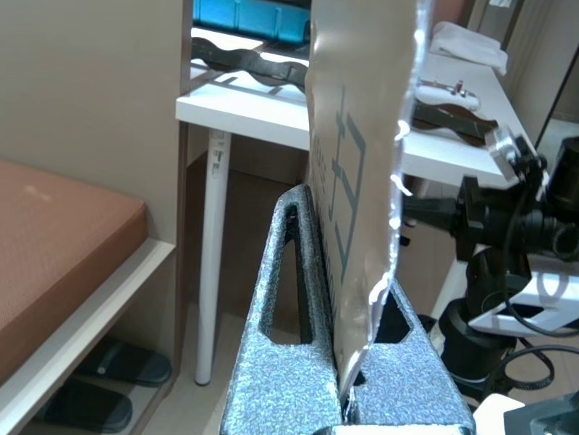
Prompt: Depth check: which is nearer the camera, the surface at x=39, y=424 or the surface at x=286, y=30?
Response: the surface at x=39, y=424

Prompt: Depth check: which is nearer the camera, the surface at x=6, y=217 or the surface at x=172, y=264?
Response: the surface at x=6, y=217

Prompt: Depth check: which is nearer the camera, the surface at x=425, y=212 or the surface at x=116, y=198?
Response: the surface at x=425, y=212

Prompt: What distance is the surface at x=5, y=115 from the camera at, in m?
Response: 0.863m

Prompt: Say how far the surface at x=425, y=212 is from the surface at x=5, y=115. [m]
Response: 0.788m

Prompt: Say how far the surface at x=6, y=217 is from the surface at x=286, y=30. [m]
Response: 0.729m

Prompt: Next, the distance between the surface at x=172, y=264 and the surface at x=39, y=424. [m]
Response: 0.405m

